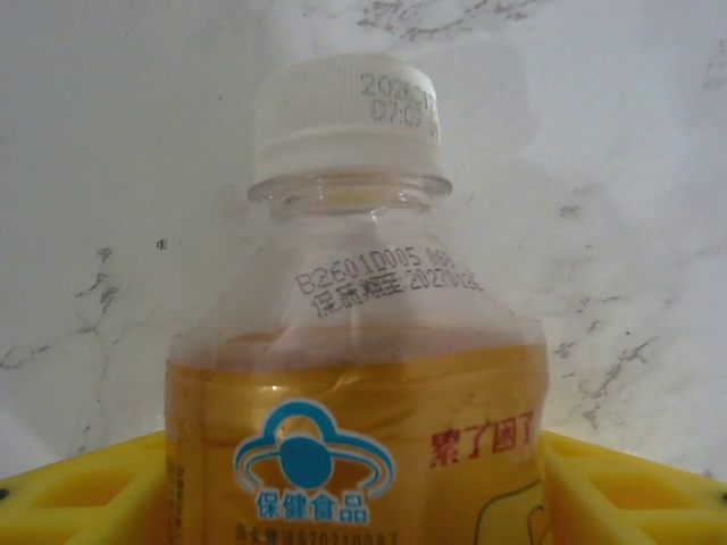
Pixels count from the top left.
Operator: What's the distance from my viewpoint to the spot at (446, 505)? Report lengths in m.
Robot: Approximately 0.058m.
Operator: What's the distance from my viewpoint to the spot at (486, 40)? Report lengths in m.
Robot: Approximately 0.097m.
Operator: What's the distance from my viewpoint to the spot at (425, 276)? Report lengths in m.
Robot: Approximately 0.073m.
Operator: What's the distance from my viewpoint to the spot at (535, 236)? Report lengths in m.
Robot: Approximately 0.097m.
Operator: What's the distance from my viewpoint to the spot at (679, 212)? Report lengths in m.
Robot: Approximately 0.093m.
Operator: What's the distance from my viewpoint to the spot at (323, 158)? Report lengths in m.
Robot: Approximately 0.078m.
